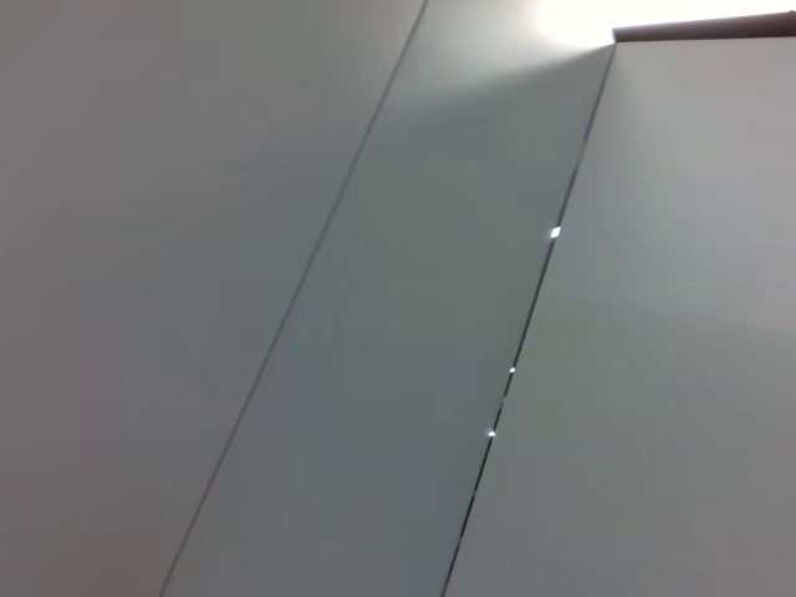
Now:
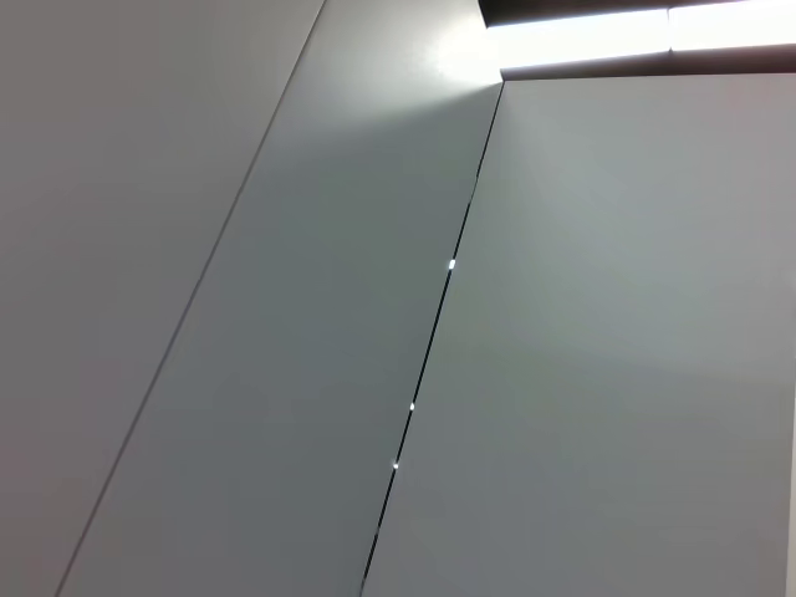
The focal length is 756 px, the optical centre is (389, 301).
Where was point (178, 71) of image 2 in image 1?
[300, 38]
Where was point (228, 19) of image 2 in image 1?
out of view
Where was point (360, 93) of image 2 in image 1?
[469, 57]
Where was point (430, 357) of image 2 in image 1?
[531, 322]
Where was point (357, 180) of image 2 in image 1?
[464, 144]
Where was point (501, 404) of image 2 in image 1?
[603, 370]
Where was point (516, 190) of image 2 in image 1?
[625, 155]
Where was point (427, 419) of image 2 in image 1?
[526, 382]
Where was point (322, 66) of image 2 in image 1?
[434, 31]
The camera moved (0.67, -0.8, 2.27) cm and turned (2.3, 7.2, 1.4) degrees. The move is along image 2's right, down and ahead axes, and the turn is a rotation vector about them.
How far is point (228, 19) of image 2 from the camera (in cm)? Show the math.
Same point in image 1: out of view, so can't triangulate
Estimated depth ~ 55.9 cm
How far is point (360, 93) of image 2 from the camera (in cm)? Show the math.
Same point in image 1: (469, 57)
Lens distortion: small
Without the rotation = (469, 57) rotated by (-2.3, -7.2, -1.4) degrees = (368, 91)
Parallax in x = 368 - 360 = 8 px, too small to triangulate
Estimated depth ~ 73.7 cm
